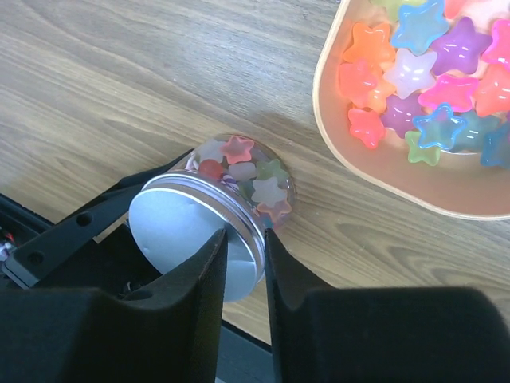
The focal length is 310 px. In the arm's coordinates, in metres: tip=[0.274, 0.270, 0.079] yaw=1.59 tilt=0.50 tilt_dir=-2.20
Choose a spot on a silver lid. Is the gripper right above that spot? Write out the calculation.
Silver lid: pixel (179, 207)
Going straight down, the gripper lands at: (265, 205)
Error right in the image: about -0.033 m
Error up in the image: about 0.009 m
Image right, in the arm's axes = (cos(yaw), sin(yaw)) = (cos(1.59), sin(1.59)) = (-0.019, 1.000)
Image up, in the arm's axes = (-sin(yaw), cos(yaw)) = (-1.000, -0.019)
Move = error right * image right + error up * image up = -0.033 * (-0.019, 1.000) + 0.009 * (-1.000, -0.019) = (-0.008, -0.033) m
Target = tip + move = (0.274, 0.270) + (-0.008, -0.033) = (0.266, 0.237) m
Length of the move = sqrt((-0.008)^2 + (-0.033)^2) = 0.034 m
Lined up (within 0.02 m)? 0.034 >= 0.02, so no
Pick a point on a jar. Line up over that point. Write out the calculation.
Jar: pixel (233, 185)
Going straight down, the gripper lands at: (265, 205)
Error right in the image: about -0.014 m
Error up in the image: about 0.013 m
Image right, in the arm's axes = (cos(yaw), sin(yaw)) = (cos(1.59), sin(1.59)) = (-0.019, 1.000)
Image up, in the arm's axes = (-sin(yaw), cos(yaw)) = (-1.000, -0.019)
Move = error right * image right + error up * image up = -0.014 * (-0.019, 1.000) + 0.013 * (-1.000, -0.019) = (-0.013, -0.014) m
Target = tip + move = (0.274, 0.270) + (-0.013, -0.014) = (0.261, 0.256) m
Length of the move = sqrt((-0.013)^2 + (-0.014)^2) = 0.019 m
Lined up before the move (within 0.02 m)? 0.019 < 0.02, so yes
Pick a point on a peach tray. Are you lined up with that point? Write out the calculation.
Peach tray: pixel (457, 187)
Going straight down, the gripper lands at: (265, 205)
Error right in the image: about 0.087 m
Error up in the image: about 0.023 m
Image right, in the arm's axes = (cos(yaw), sin(yaw)) = (cos(1.59), sin(1.59)) = (-0.019, 1.000)
Image up, in the arm's axes = (-sin(yaw), cos(yaw)) = (-1.000, -0.019)
Move = error right * image right + error up * image up = 0.087 * (-0.019, 1.000) + 0.023 * (-1.000, -0.019) = (-0.025, 0.087) m
Target = tip + move = (0.274, 0.270) + (-0.025, 0.087) = (0.249, 0.357) m
Length of the move = sqrt((-0.025)^2 + 0.087^2) = 0.091 m
Lined up (within 0.02 m)? 0.091 >= 0.02, so no
